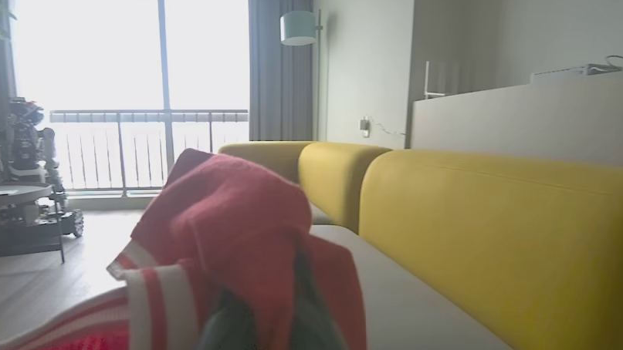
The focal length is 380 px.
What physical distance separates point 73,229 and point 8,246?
0.40m

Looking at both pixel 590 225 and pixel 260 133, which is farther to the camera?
pixel 260 133

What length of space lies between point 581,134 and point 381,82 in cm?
122.4

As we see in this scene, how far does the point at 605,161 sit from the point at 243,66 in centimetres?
304.5

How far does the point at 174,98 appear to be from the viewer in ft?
11.19

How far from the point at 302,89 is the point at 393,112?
1671 millimetres

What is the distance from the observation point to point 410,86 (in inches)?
73.35

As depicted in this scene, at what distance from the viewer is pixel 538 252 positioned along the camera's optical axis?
766 millimetres

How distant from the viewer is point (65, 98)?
313.3 cm

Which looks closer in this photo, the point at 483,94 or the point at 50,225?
the point at 483,94

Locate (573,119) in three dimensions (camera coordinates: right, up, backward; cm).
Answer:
(68.1, 14.6, -106.7)

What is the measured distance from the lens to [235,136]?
141.66 inches

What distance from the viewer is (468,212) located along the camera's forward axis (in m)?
0.97

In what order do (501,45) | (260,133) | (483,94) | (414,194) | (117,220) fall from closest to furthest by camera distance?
(414,194) < (483,94) < (501,45) < (117,220) < (260,133)

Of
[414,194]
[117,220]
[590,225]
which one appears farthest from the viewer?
[117,220]

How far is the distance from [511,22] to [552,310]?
4.110 feet

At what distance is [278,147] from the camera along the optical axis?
8.751ft

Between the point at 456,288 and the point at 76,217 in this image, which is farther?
the point at 76,217

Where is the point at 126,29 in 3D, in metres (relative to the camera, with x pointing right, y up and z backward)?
(-1.633, 1.291, -3.196)

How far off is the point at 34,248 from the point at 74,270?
553 millimetres

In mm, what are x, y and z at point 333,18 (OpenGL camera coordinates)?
(159, 1185, -2949)

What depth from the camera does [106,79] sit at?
321.3 cm

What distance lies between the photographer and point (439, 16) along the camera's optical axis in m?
1.84
